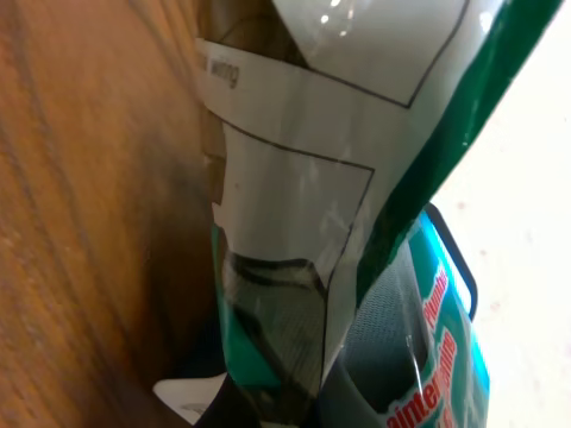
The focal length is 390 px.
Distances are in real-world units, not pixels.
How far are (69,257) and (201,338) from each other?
0.223ft

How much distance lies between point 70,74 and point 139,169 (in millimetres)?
45

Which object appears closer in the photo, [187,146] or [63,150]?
[63,150]

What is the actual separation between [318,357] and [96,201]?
11.9 cm

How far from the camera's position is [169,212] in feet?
0.571

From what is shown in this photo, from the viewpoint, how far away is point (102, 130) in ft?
0.514

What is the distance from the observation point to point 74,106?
15.0 centimetres

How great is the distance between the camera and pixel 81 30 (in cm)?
15.6

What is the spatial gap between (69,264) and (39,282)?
0.011m

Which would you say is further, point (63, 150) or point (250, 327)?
point (63, 150)

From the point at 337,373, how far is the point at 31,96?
14.4 centimetres

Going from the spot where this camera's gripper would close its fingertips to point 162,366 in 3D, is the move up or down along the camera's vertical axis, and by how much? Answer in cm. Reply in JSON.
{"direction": "down", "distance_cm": 3.0}

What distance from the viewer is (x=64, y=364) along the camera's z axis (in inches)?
5.31

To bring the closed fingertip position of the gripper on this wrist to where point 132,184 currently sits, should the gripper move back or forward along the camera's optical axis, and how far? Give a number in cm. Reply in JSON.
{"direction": "forward", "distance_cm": 6.8}

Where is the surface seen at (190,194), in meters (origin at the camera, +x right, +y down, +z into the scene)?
(-0.045, -0.009, 0.183)

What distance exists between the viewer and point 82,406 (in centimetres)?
13.7

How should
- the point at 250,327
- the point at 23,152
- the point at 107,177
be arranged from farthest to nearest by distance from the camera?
the point at 107,177, the point at 23,152, the point at 250,327

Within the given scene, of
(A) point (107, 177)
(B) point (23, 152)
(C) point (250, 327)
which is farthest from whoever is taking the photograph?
(A) point (107, 177)

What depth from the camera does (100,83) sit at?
159mm

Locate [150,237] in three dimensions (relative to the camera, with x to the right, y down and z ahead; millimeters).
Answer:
(-58, 10, 166)

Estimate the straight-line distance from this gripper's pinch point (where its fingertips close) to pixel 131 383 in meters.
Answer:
0.088

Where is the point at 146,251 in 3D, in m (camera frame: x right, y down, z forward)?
(-0.059, 0.016, 0.163)

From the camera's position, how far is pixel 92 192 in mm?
150

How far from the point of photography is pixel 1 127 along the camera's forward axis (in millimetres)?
131

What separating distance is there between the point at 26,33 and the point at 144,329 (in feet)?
0.403

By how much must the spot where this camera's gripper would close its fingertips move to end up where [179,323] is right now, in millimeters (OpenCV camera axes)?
(-45, 14, 75)

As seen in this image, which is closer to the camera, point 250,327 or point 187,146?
point 250,327
